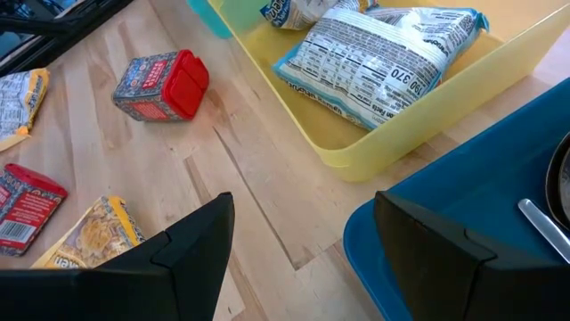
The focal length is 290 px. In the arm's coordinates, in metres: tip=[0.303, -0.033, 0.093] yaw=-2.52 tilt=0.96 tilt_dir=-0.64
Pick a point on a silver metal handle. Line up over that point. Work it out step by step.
Silver metal handle: at (541, 221)
Where the gripper would land: (336, 234)
Error right in the picture: about 0.102 m
Error up in the picture: about 0.012 m
Picture right, in the arm's axes = (cos(yaw), sin(yaw)) = (cos(-2.52), sin(-2.52)) = (-0.813, -0.582)
Picture up, in the arm's axes = (-sin(yaw), cos(yaw)) = (0.582, -0.813)
Move = error right * picture right + error up * picture up = 0.102 * (-0.813, -0.582) + 0.012 * (0.582, -0.813) = (-0.076, -0.069) m
Target = tip + move = (0.303, -0.033) + (-0.076, -0.069) = (0.227, -0.102) m
Length of the move = sqrt((-0.076)^2 + (-0.069)^2) = 0.103 m
Lined up to begin with (within 0.02 m)? 0.103 >= 0.02, so no
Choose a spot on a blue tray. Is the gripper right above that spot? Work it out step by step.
Blue tray: at (472, 185)
Where the gripper would land: (336, 234)
Error right in the picture: about 0.074 m
Error up in the picture: about 0.037 m
Picture right, in the arm's axes = (cos(yaw), sin(yaw)) = (cos(-2.52), sin(-2.52)) = (-0.813, -0.582)
Picture up, in the arm's axes = (-sin(yaw), cos(yaw)) = (0.582, -0.813)
Move = error right * picture right + error up * picture up = 0.074 * (-0.813, -0.582) + 0.037 * (0.582, -0.813) = (-0.039, -0.073) m
Target = tip + move = (0.303, -0.033) + (-0.039, -0.073) = (0.264, -0.106) m
Length of the move = sqrt((-0.039)^2 + (-0.073)^2) = 0.083 m
Lined up (within 0.02 m)? 0.083 >= 0.02, so no
